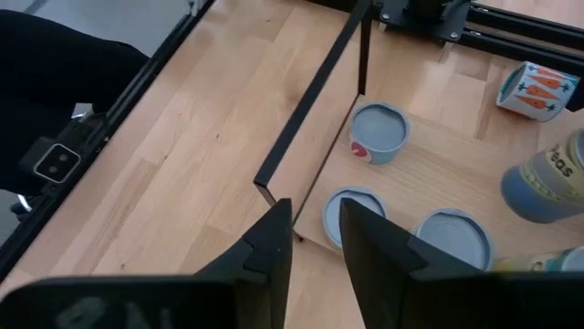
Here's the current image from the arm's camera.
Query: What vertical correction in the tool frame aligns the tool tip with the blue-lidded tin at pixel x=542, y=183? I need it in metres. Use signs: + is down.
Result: 0.052
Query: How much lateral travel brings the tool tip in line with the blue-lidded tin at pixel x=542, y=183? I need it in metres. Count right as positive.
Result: 0.215
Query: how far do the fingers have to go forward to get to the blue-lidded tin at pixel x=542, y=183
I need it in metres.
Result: 0.143
